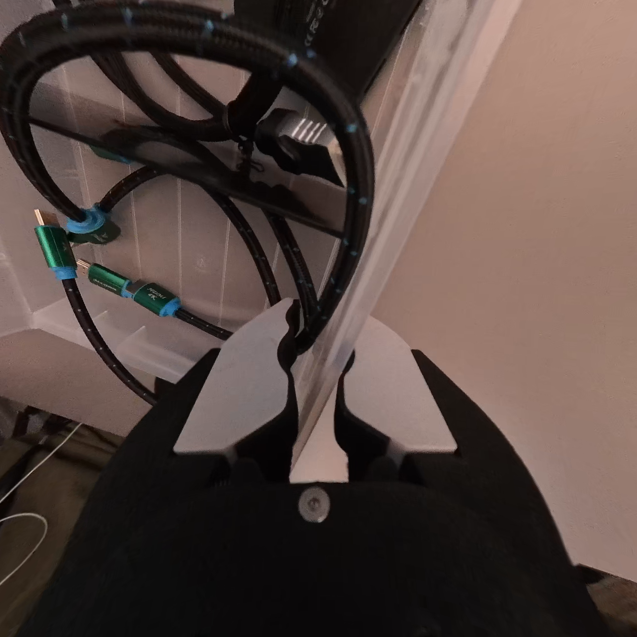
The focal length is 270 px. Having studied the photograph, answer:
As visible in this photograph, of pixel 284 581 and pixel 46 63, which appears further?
pixel 46 63

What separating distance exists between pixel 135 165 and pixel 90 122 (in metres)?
0.046

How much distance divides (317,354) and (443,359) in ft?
0.383

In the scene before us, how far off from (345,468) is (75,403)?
35.8 cm

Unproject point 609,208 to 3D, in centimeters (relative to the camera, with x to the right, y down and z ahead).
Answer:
(13.6, -5.1, 12.4)

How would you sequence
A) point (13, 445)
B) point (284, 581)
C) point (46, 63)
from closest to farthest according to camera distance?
point (284, 581)
point (46, 63)
point (13, 445)

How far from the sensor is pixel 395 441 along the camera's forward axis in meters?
0.065

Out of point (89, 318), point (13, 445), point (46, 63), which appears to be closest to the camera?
point (46, 63)

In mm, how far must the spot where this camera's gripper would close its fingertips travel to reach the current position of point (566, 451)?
226

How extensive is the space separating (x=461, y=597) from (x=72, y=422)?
0.591 metres

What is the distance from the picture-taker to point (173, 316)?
0.677 feet

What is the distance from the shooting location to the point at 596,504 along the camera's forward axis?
0.737 ft

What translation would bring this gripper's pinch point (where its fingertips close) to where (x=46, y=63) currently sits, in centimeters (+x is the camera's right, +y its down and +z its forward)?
(-6.3, -5.3, -8.2)

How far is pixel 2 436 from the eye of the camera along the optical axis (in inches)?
17.73

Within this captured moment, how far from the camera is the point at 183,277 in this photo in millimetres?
200

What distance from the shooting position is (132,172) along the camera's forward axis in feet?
0.542

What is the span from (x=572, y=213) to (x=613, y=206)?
0.015 m

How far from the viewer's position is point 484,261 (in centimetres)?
14.8

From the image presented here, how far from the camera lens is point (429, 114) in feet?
0.333

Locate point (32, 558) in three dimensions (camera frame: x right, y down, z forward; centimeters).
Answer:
(-36.5, 30.6, 34.1)

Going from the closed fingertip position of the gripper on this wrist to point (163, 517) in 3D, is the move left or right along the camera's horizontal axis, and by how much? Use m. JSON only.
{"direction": "left", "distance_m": 0.027}

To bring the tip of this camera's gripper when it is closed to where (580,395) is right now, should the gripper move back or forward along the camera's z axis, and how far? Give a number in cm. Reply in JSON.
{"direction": "forward", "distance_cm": 3.1}

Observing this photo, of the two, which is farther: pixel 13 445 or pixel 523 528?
pixel 13 445

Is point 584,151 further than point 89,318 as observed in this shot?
No

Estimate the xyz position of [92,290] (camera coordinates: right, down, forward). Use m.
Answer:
(-0.191, -0.023, 0.227)

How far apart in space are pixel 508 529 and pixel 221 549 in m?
0.052

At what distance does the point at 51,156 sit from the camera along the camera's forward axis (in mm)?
169
